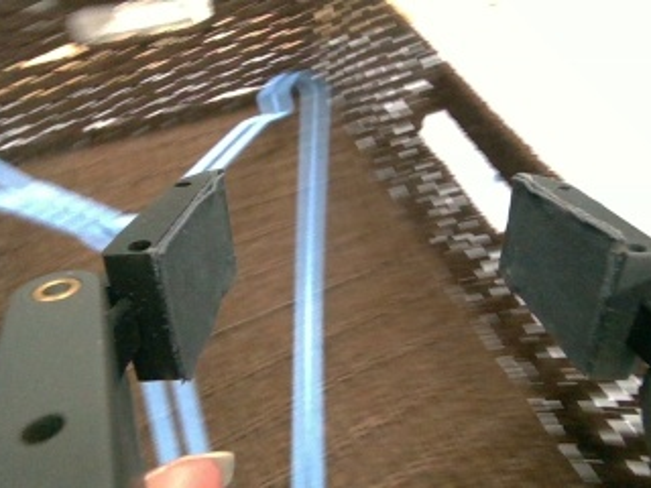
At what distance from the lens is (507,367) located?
25.0cm

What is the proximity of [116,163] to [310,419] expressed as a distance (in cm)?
22.0

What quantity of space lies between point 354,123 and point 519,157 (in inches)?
6.43

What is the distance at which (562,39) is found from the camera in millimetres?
458

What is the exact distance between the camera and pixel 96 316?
6.9 centimetres

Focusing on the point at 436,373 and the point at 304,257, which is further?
the point at 304,257

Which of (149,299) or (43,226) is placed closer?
(149,299)

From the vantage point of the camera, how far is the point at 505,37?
1.476 feet

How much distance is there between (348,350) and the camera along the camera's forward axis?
251 mm

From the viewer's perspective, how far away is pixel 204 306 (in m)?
0.097

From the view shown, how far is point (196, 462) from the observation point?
0.212 meters

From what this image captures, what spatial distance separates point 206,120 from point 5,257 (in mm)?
161

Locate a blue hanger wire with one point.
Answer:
(310, 306)

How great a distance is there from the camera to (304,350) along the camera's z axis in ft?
0.818

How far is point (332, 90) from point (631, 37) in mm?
369

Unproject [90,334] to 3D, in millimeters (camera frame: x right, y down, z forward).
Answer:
(-34, 13, 65)

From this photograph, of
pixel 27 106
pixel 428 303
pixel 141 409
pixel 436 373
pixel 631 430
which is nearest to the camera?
pixel 631 430

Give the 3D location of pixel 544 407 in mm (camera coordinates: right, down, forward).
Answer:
(119, 89, 234)
